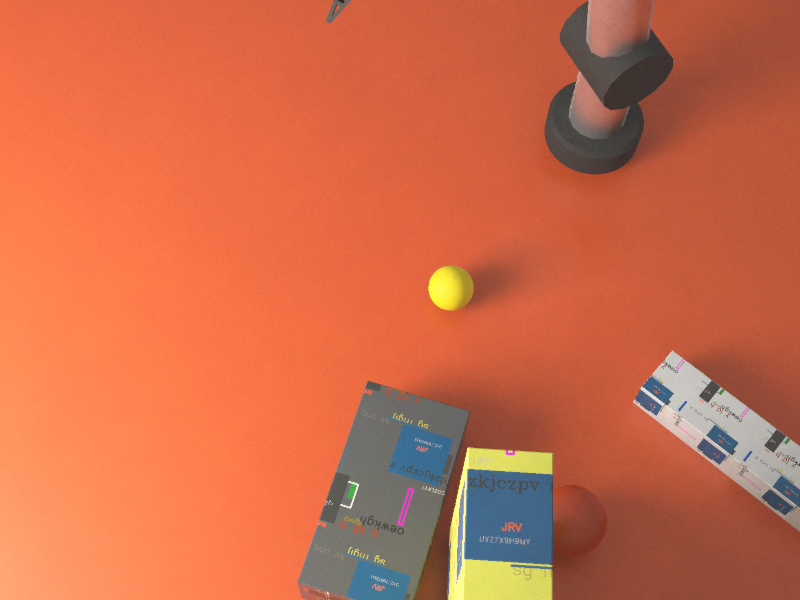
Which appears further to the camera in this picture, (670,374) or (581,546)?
(670,374)

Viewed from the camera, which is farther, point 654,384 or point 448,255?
point 448,255

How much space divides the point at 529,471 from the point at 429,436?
18.2 centimetres

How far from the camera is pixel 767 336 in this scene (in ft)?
3.428

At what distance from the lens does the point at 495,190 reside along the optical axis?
1.106m

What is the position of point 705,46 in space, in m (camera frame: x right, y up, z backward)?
(0.307, 0.255, -1.183)

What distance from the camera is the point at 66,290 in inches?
41.44

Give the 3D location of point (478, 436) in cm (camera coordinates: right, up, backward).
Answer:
(6.7, -11.6, -100.0)

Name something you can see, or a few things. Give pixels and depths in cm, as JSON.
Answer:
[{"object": "box", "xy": [384, 498], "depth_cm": 91.3}]

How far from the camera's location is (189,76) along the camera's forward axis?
115.6 cm

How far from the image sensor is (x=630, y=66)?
3.182ft

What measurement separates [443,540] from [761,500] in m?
0.267

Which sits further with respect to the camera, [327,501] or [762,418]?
[762,418]

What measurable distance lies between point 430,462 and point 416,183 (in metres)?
0.299

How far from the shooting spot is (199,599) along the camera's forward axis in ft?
3.072

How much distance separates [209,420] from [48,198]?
273 millimetres

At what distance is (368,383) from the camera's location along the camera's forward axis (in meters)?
0.954

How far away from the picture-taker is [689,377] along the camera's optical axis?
38.85 inches
